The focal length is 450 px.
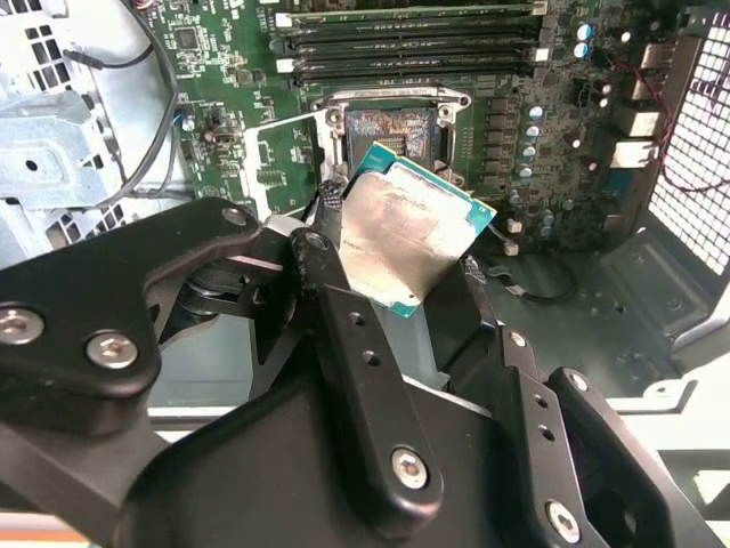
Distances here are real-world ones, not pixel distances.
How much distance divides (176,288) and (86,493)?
0.04m

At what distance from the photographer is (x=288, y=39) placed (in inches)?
10.25

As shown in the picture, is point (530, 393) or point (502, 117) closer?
point (530, 393)

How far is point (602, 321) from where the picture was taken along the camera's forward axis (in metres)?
0.29

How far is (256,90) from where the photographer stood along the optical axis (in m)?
0.29

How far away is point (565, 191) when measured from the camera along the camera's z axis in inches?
12.71

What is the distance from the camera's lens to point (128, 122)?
1.024ft

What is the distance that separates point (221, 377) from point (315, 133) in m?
0.17

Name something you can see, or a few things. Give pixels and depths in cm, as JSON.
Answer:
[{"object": "cpu cover", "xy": [286, 160], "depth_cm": 31.4}]

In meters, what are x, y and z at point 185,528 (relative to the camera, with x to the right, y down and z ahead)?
(-0.020, 0.029, 0.051)

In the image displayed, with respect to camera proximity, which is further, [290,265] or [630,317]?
[630,317]

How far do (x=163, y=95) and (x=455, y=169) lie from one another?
204mm

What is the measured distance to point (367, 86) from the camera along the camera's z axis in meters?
0.28

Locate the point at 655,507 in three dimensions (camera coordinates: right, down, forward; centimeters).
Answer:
(5.3, 4.3, 8.1)

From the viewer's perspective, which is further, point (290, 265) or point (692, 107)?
point (692, 107)

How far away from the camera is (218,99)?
0.954ft

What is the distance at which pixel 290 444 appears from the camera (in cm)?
6.6

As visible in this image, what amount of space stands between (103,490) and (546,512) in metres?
0.06
